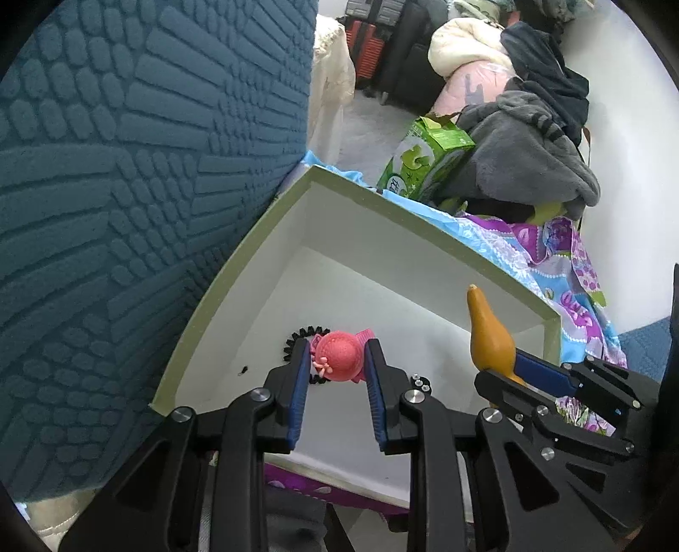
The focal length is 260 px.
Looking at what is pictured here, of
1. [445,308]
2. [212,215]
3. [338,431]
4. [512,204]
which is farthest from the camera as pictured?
[512,204]

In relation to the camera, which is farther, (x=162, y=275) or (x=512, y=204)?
(x=512, y=204)

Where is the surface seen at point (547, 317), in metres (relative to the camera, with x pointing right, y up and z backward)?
(0.183, -0.032, -0.169)

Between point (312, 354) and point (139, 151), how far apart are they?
0.122 meters

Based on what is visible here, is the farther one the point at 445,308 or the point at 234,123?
the point at 445,308

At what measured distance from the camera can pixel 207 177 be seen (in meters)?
0.124

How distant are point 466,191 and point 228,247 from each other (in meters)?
0.660

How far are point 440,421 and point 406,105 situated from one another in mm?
1471

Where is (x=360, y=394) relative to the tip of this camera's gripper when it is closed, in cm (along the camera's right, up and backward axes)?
(2.2, -6.7, -8.6)

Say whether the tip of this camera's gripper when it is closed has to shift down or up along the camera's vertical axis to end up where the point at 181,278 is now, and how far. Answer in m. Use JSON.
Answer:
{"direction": "up", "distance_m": 0.035}

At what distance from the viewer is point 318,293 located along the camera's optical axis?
245 millimetres

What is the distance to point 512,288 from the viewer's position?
17.1 cm

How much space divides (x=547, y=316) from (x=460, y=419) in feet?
0.575

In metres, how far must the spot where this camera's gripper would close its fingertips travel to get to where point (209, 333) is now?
0.073

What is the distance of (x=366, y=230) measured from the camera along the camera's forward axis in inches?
7.89

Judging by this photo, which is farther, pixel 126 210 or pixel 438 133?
pixel 438 133

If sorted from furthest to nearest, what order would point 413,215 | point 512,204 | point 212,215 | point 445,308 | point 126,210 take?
point 512,204, point 445,308, point 413,215, point 212,215, point 126,210

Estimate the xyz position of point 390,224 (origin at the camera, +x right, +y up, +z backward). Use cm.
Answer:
(3.9, 4.0, -18.3)

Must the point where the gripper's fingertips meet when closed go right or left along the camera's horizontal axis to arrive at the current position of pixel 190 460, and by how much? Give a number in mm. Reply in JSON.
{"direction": "left", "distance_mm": 40}

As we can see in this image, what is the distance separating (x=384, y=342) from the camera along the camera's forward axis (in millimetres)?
238

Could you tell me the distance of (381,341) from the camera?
0.238 metres

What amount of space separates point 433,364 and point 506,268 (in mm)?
189

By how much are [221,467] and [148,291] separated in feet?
0.298

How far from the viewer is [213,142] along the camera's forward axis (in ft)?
0.376

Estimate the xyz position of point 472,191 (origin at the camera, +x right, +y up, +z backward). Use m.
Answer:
(0.363, 0.234, -0.596)

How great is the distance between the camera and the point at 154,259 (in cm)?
10.0

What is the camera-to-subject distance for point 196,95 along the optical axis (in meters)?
0.083
